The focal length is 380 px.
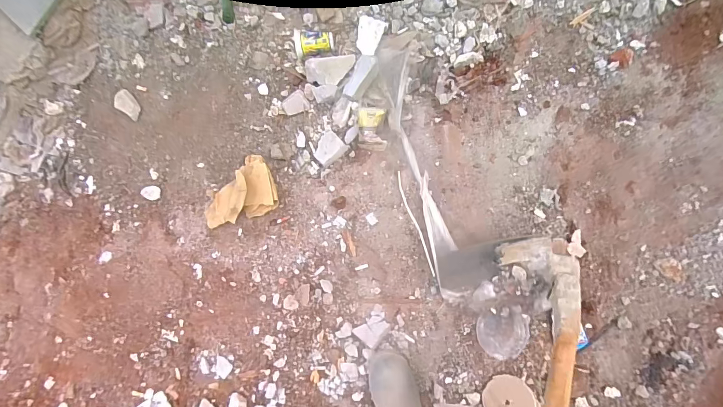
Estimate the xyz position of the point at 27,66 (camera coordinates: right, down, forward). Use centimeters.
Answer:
(-88.0, -36.2, 99.0)

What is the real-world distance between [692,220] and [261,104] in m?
1.031

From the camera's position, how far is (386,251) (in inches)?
34.34

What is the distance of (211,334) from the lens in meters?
0.912

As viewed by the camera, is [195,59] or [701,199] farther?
[195,59]

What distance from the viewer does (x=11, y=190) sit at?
1.064 meters

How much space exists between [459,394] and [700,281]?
0.572 meters

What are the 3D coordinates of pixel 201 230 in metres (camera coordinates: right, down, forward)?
(-0.399, 0.068, 0.936)

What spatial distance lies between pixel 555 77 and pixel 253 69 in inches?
28.91

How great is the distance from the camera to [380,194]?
0.877m

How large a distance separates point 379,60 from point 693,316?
0.894 meters

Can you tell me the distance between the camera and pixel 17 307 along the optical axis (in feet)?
3.245

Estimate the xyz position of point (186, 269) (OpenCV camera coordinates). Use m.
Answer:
(-0.430, 0.163, 0.925)

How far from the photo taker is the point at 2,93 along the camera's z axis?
3.278 ft

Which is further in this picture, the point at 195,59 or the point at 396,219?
the point at 195,59

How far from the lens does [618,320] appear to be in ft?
2.707

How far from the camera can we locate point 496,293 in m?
0.807

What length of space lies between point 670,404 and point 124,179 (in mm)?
1391

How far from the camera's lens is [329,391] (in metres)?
0.864

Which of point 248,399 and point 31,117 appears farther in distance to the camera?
point 31,117

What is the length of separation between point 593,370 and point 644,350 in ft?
0.370
